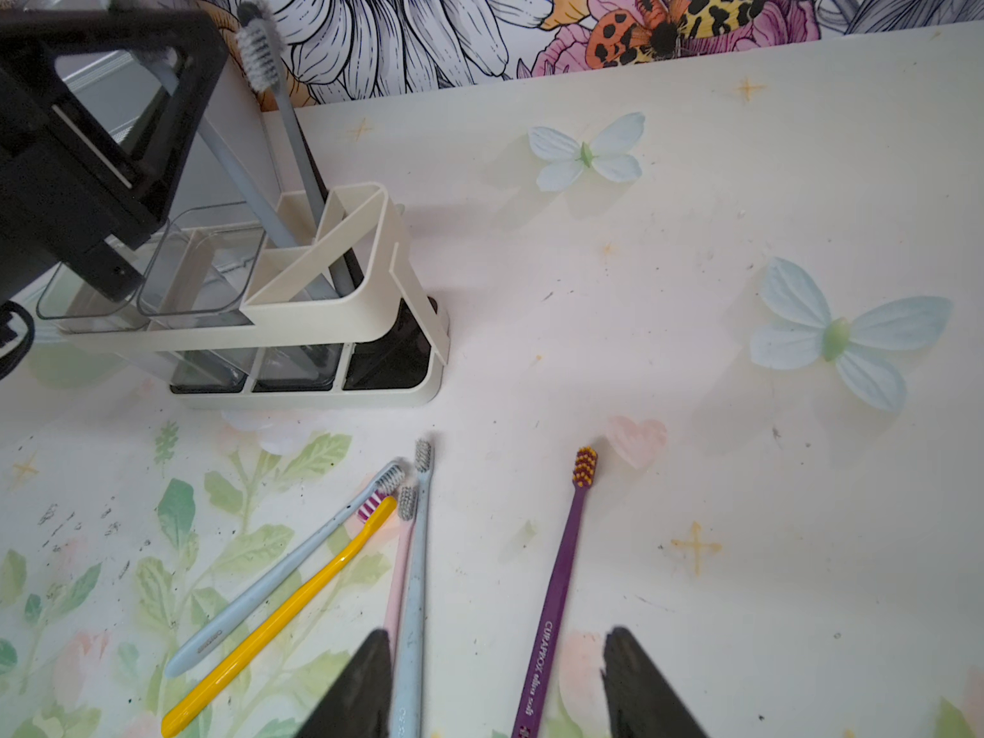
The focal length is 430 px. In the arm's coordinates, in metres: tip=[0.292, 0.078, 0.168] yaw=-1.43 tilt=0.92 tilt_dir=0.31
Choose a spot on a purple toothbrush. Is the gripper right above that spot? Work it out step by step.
Purple toothbrush: at (559, 586)
Going straight down, the gripper lands at: (559, 630)
Offset right in the picture ≈ 0.001 m
Offset up in the picture ≈ 0.021 m
Picture right, in the arm's axes = (cos(yaw), sin(yaw)) = (cos(-1.43), sin(-1.43)) = (0.140, -0.990)
Picture up, in the arm's axes = (-sin(yaw), cos(yaw)) = (0.990, 0.140)
Move = offset right * picture right + offset up * picture up = 0.001 * (0.140, -0.990) + 0.021 * (0.990, 0.140) = (0.021, 0.002) m
New position = tip + move = (0.292, 0.078) + (0.021, 0.002) = (0.313, 0.080) m
Distance to move = sqrt(0.021^2 + 0.002^2) = 0.021 m
Lined up (within 0.02 m)? 0.021 >= 0.02, so no
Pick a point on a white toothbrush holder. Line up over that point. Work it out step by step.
White toothbrush holder: at (318, 318)
Going straight down, the gripper lands at: (559, 630)
Offset right in the picture ≈ -0.112 m
Offset up in the picture ≈ 0.140 m
Picture right, in the arm's axes = (cos(yaw), sin(yaw)) = (cos(-1.43), sin(-1.43)) = (0.140, -0.990)
Picture up, in the arm's axes = (-sin(yaw), cos(yaw)) = (0.990, 0.140)
Move = offset right * picture right + offset up * picture up = -0.112 * (0.140, -0.990) + 0.140 * (0.990, 0.140) = (0.123, 0.130) m
New position = tip + move = (0.292, 0.078) + (0.123, 0.130) = (0.415, 0.208) m
Distance to move = sqrt(0.123^2 + 0.130^2) = 0.179 m
Already lined up (within 0.02 m)? 0.179 >= 0.02, so no
